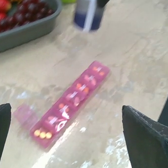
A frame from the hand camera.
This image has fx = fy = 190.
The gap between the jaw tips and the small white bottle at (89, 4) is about twenty centimetres.
